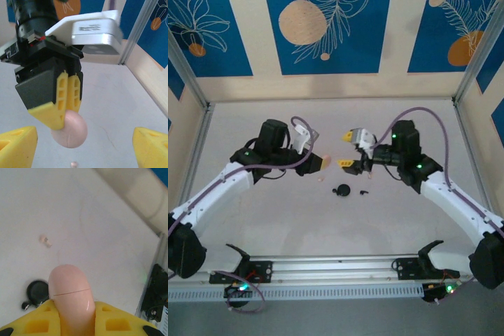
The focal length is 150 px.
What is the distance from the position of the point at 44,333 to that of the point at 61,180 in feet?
1.662

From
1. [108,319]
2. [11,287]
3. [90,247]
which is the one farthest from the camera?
[90,247]

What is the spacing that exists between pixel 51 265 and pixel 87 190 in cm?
32.8

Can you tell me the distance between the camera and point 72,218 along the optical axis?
0.441 m

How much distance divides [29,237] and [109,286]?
24.2 centimetres

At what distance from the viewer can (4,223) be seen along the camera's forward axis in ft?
1.070

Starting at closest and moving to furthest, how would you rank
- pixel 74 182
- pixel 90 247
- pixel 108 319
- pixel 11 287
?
1. pixel 108 319
2. pixel 11 287
3. pixel 90 247
4. pixel 74 182

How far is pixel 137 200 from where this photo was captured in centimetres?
66.9

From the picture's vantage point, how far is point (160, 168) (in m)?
0.566

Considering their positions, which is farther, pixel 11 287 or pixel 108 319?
pixel 11 287

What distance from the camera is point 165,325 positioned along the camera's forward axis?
0.455 m

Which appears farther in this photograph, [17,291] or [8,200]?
[8,200]

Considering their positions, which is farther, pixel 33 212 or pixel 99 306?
pixel 33 212

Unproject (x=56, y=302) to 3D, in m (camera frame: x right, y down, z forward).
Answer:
(-0.014, 0.026, 0.077)

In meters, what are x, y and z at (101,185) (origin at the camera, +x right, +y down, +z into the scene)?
(0.069, -0.260, 0.600)

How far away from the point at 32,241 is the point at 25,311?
0.506ft

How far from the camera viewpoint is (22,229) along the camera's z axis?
344mm

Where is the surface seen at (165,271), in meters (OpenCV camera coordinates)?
(0.300, 0.071, 0.570)

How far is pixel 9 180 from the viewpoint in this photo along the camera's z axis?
1.254 ft

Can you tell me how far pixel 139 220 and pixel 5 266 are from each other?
1.763 ft

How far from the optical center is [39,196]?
0.413 metres

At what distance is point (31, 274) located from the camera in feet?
1.021

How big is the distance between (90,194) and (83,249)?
23.6cm
